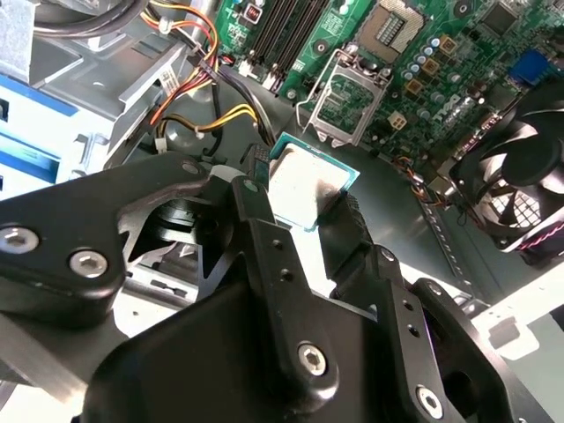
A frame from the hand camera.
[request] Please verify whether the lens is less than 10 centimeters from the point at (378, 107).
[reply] no
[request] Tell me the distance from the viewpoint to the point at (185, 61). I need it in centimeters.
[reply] 27.7 centimeters
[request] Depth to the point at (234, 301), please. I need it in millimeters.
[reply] 75 millimeters
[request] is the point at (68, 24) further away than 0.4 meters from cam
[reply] no
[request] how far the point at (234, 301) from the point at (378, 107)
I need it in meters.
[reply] 0.268 meters
